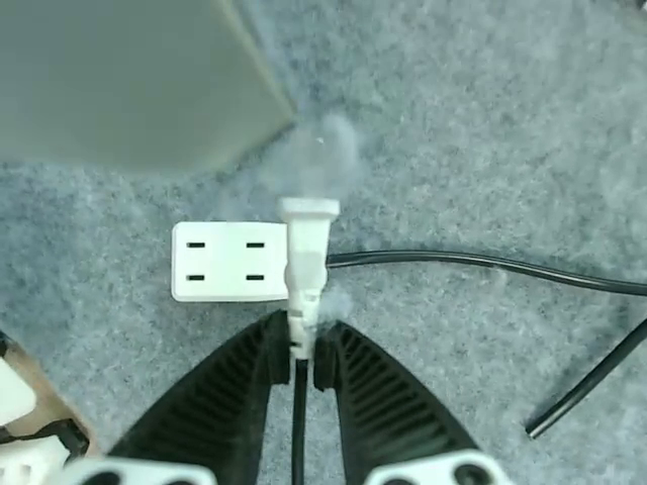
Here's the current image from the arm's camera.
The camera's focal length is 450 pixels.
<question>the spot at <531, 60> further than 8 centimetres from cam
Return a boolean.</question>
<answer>True</answer>
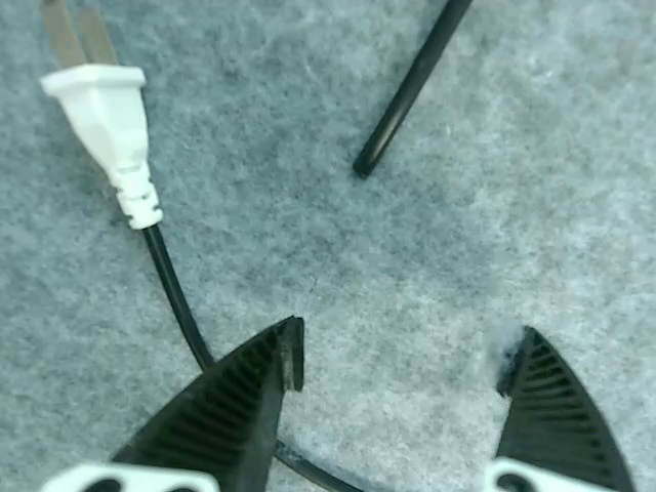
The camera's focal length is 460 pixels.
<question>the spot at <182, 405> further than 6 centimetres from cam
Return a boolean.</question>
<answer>True</answer>
